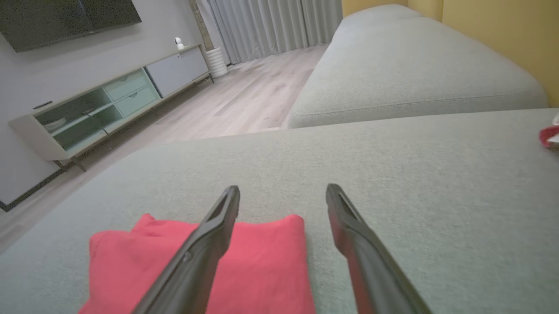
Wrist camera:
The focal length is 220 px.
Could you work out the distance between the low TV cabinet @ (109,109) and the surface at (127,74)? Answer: approximately 0.35 meters
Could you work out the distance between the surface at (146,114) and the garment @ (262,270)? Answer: approximately 2.91 meters
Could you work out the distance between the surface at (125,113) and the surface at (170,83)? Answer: approximately 0.63 meters
